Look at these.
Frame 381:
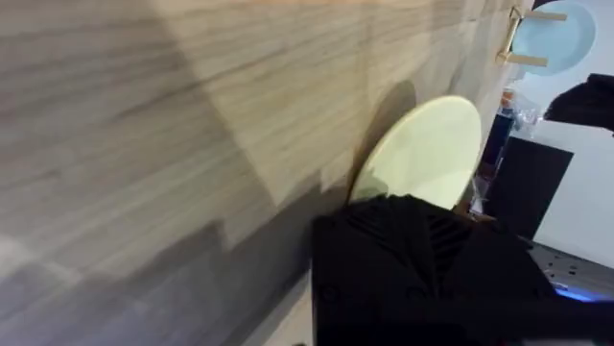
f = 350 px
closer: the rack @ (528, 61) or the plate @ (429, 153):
the plate
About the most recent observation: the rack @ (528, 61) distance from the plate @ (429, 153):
0.493 metres
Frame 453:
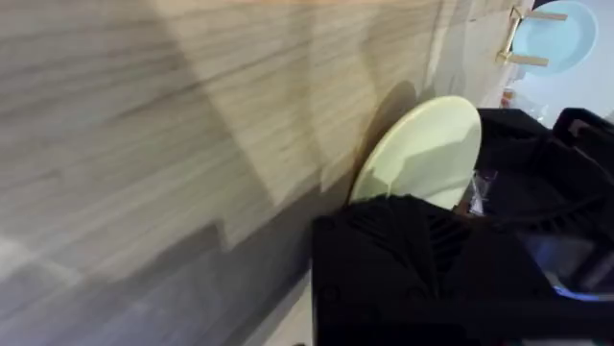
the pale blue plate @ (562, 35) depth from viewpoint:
0.566 metres
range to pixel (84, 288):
0.074 metres
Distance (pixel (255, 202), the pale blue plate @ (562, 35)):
0.669 metres
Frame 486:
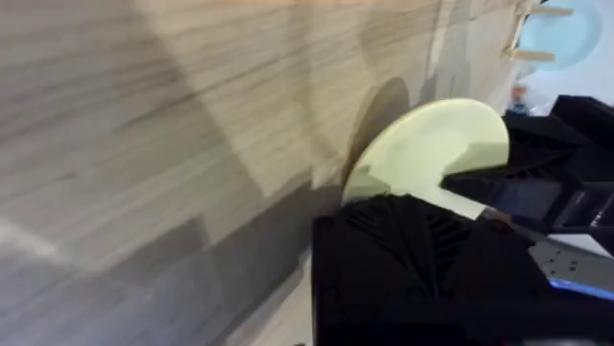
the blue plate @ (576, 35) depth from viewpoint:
0.561 metres
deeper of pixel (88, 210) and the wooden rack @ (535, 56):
the wooden rack @ (535, 56)
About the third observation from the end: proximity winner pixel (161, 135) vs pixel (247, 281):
pixel (161, 135)
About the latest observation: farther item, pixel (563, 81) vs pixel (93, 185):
pixel (563, 81)
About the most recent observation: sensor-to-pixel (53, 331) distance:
0.080 metres
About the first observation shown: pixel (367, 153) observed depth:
0.203 metres
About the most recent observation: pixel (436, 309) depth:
0.110 metres
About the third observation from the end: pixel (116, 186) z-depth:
0.072 metres
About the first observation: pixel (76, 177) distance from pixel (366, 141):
0.147 metres
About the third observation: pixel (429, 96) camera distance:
0.281 metres
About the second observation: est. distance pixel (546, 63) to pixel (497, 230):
0.538 metres
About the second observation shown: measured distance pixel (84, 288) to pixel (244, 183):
0.049 metres
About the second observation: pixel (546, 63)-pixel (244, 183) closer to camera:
pixel (244, 183)
